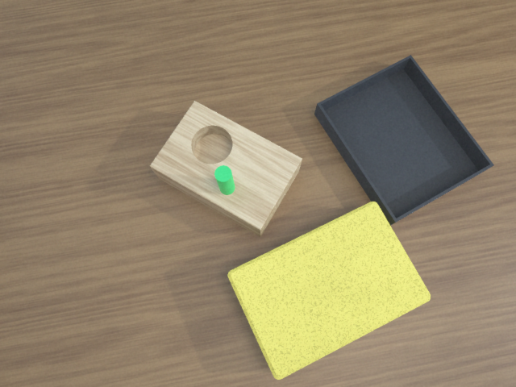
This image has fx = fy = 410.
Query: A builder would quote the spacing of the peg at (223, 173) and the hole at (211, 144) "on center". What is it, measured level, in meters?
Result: 0.032 m.
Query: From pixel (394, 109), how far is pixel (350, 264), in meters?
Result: 0.130 m.
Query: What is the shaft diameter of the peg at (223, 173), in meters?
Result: 0.010 m.
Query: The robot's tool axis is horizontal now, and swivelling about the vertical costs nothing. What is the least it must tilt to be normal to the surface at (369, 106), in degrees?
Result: 90°.
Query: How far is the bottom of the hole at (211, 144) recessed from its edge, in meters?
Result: 0.015 m.
